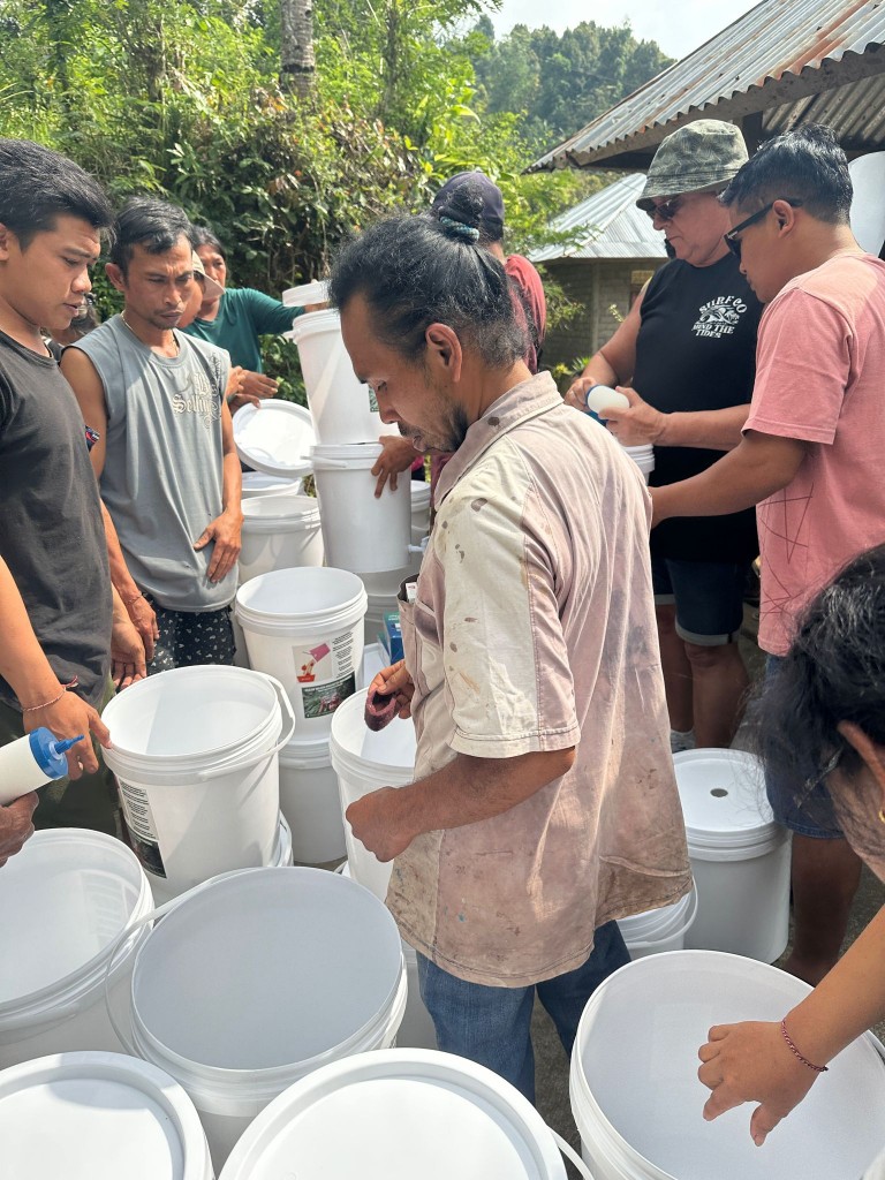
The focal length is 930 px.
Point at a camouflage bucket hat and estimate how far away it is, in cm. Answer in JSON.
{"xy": [694, 160], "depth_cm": 226.4}
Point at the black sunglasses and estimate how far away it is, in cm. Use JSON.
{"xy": [751, 221], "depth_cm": 188.7}
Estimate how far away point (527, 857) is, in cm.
132.6
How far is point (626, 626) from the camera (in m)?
1.358
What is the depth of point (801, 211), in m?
1.832
